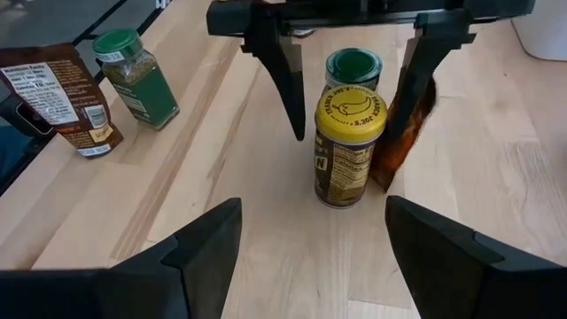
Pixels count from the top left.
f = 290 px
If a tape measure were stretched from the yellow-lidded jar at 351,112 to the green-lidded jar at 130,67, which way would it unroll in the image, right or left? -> Left.
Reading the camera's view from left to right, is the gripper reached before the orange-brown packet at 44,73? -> No.
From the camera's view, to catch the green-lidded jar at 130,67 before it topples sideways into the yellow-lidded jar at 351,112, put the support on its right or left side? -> Right.
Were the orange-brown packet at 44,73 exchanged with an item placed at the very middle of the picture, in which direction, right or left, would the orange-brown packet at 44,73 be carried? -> Right.
